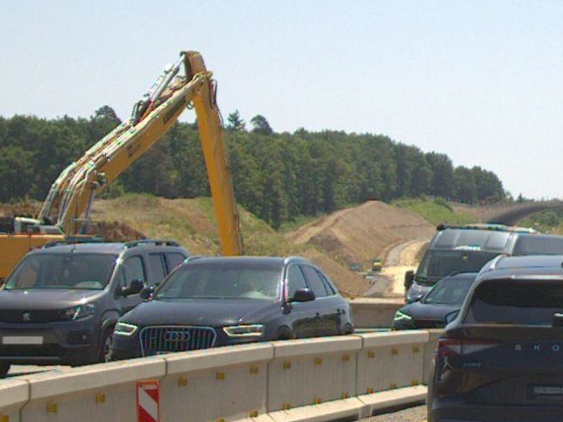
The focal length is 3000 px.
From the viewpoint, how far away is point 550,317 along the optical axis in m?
18.8

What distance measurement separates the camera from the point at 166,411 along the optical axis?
2004 cm

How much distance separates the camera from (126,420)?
19.6 meters

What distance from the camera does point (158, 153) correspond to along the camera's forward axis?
76.7 meters

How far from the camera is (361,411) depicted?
2779 cm

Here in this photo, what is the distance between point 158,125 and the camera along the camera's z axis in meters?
77.0

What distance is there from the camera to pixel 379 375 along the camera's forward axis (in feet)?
95.8

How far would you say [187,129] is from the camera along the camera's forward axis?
78548 mm
